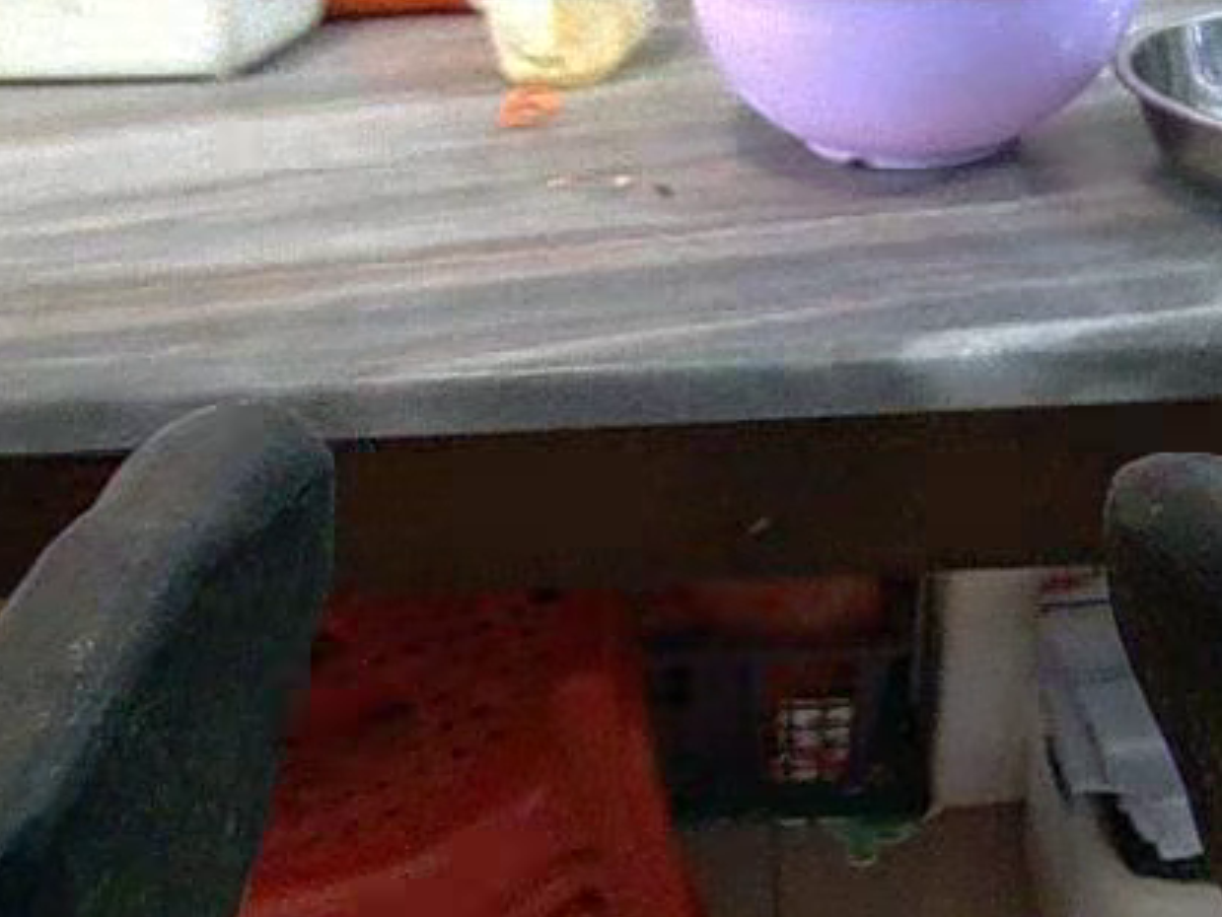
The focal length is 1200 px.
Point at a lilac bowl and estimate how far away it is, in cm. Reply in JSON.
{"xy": [915, 25], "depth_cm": 31.3}
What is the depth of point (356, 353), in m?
0.292
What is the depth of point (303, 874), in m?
0.491
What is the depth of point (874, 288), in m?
0.301
